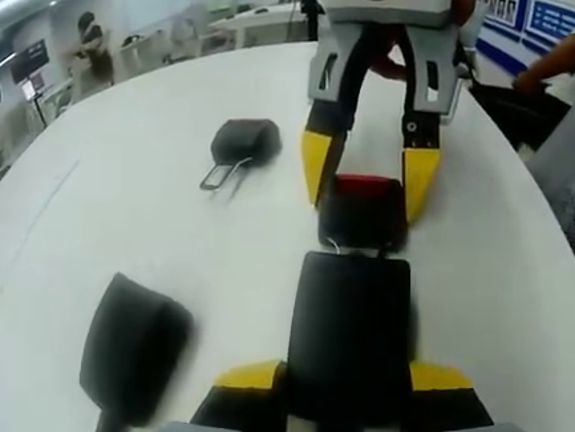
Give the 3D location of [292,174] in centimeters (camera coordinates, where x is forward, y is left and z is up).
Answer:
(21.6, -0.4, 3.2)

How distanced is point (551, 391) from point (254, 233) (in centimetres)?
20.3

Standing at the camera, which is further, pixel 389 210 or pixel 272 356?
pixel 389 210

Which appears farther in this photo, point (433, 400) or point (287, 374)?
point (287, 374)

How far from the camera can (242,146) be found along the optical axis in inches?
8.79

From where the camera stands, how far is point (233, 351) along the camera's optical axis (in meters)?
0.127

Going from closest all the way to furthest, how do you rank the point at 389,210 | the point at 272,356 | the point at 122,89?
1. the point at 272,356
2. the point at 389,210
3. the point at 122,89

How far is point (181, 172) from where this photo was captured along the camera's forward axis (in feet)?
0.799

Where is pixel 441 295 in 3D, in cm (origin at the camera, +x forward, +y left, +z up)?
(13.0, -8.1, -4.3)

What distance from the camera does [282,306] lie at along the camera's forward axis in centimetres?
14.2

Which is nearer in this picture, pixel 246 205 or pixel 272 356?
pixel 272 356

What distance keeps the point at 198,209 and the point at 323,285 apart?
0.128m

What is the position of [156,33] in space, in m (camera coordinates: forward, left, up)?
(3.096, 2.013, 2.574)

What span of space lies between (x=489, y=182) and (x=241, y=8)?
4402 mm

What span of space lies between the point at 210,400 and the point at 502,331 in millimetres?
142

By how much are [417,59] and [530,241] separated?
0.483 ft

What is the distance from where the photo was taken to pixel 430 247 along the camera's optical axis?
15.2 cm

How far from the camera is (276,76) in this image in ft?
1.316

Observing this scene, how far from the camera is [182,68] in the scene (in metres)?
0.579

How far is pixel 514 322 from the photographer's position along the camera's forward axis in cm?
10.7

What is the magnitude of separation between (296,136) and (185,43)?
4.042 meters

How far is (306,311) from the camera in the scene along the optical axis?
10.8 cm

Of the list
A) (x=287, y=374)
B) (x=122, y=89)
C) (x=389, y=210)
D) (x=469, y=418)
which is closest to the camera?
(x=469, y=418)
